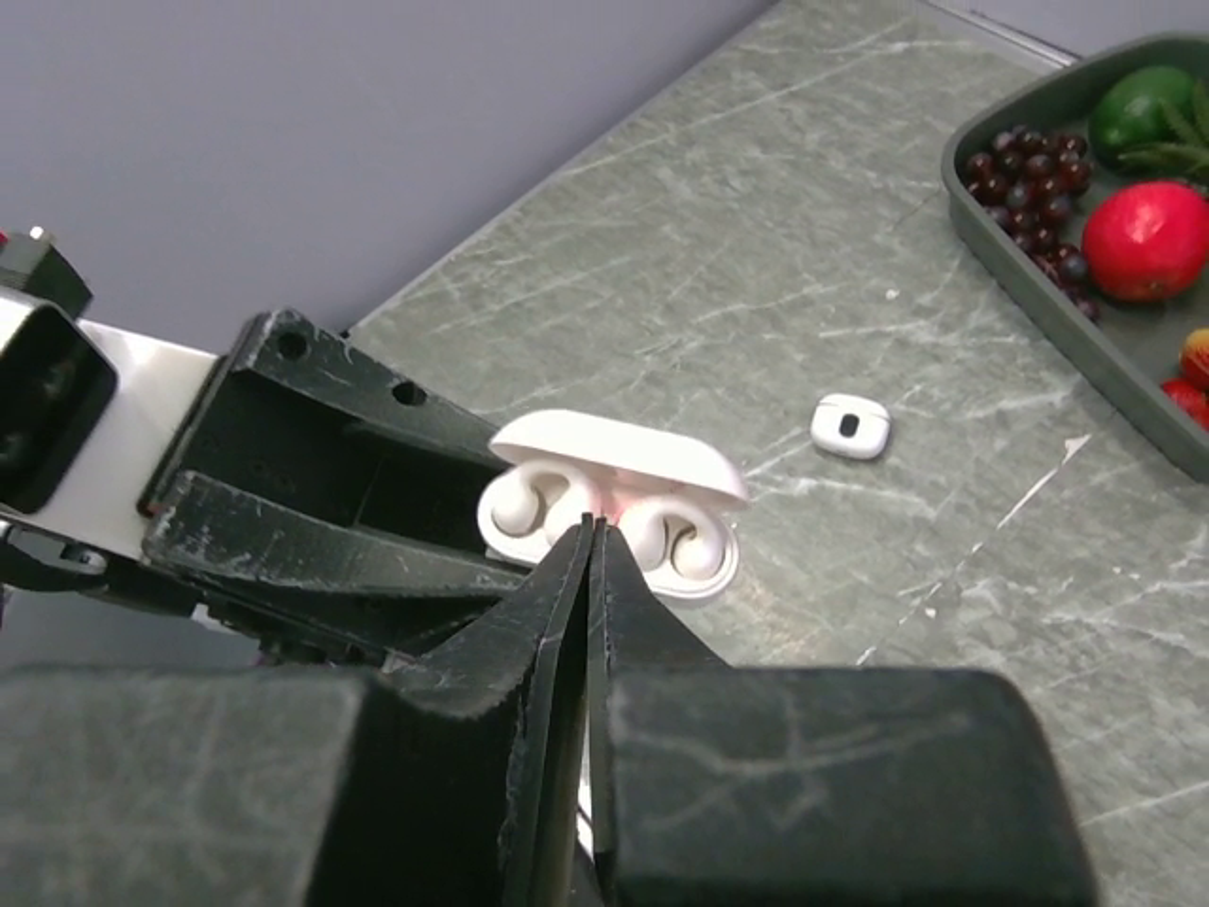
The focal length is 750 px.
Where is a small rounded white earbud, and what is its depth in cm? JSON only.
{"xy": [548, 492], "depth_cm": 19.3}
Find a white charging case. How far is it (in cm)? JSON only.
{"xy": [635, 462], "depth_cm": 17.5}
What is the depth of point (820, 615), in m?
0.501
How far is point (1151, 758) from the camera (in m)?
0.431
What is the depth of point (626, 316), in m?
0.640
